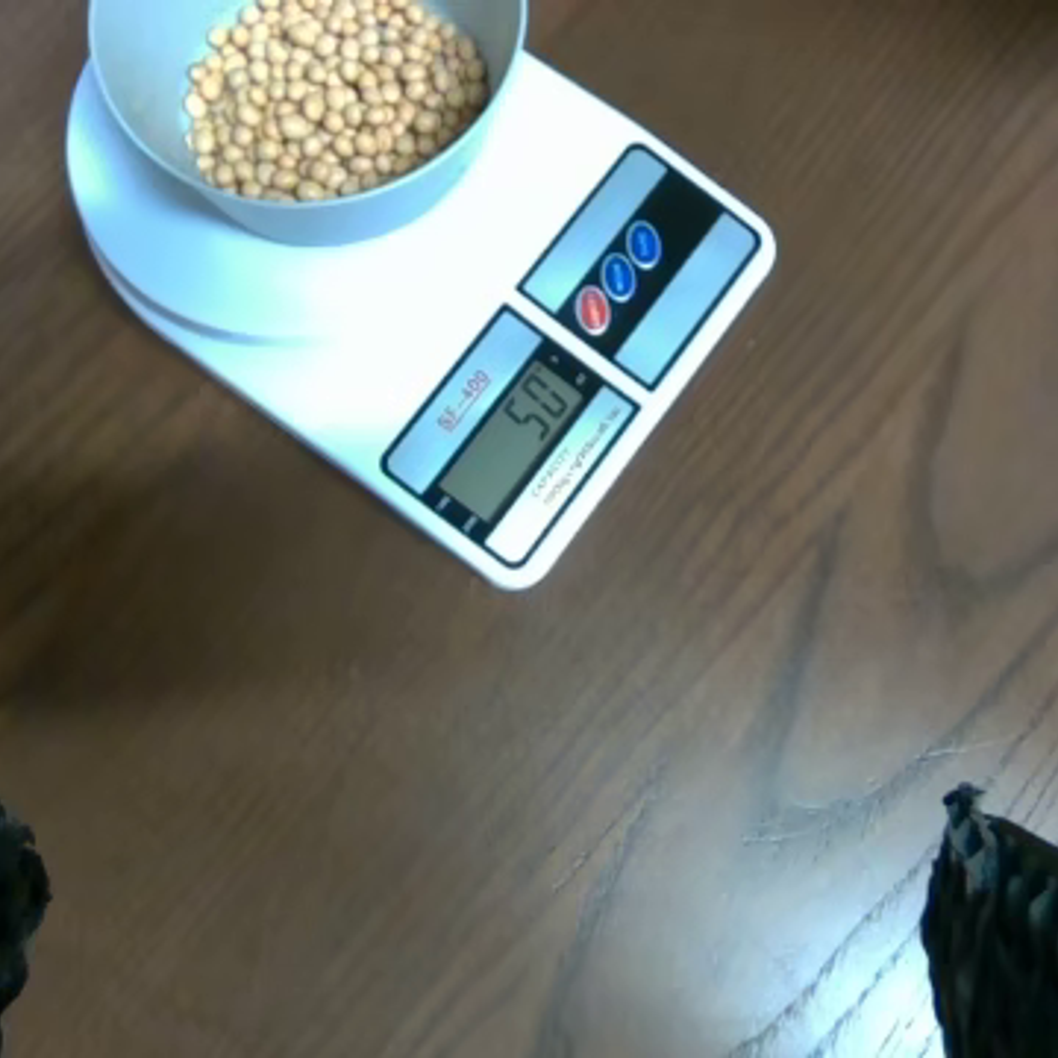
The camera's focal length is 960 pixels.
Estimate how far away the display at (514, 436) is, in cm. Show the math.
Physical size ≈ 5.0 cm
Edge pixels: (463, 503), (559, 380)
Size in pixels = sqrt((559 - 463)^2 + (503 - 380)^2) = 156 px
Depth = focal length * physical size / size in pixels = 960 * 5.0 / 156 = 30.8 cm
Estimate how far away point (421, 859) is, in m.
0.294
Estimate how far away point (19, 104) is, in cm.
34.6
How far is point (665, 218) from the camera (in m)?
0.316
